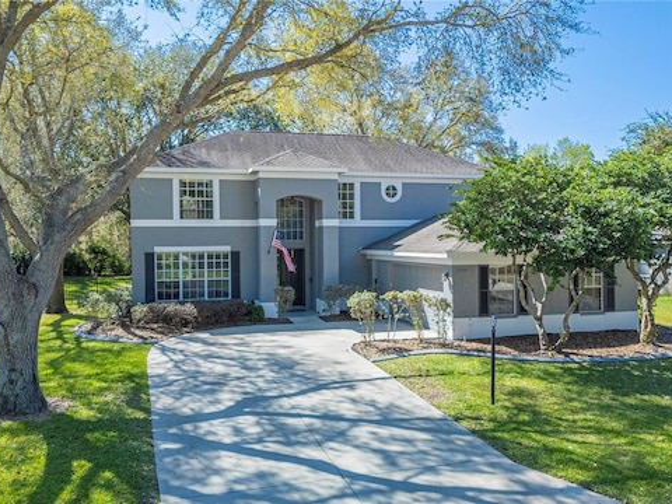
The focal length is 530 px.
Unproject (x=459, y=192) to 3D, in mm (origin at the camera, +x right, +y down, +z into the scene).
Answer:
(2833, -1360, 12174)

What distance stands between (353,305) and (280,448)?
643 centimetres

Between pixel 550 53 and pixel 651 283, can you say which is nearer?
pixel 550 53

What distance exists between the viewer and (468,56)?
410 inches

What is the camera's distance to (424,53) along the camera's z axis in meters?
10.7

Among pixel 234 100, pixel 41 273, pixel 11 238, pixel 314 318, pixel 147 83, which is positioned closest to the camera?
pixel 41 273

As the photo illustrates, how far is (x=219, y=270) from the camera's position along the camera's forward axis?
59.1 ft

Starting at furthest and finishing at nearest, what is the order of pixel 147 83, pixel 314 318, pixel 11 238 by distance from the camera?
pixel 11 238 → pixel 147 83 → pixel 314 318

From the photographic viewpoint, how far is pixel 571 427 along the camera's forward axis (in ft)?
24.2

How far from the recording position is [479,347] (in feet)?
40.9

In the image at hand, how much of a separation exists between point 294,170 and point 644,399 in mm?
11951

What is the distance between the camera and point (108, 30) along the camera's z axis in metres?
12.4

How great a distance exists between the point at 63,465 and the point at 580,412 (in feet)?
23.3

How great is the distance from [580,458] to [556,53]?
23.8ft

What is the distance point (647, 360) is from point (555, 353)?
6.19ft

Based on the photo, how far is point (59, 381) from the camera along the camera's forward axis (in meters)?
9.82

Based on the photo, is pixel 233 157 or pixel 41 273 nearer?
pixel 41 273

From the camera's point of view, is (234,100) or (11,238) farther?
(11,238)

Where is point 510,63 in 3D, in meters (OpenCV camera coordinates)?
(3.30, -3.57, 10.08)

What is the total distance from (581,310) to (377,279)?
6544 millimetres

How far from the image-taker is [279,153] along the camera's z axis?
19.6 m

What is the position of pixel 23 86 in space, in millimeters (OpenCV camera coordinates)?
(-8562, -4541, 14709)

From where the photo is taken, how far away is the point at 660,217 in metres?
11.1
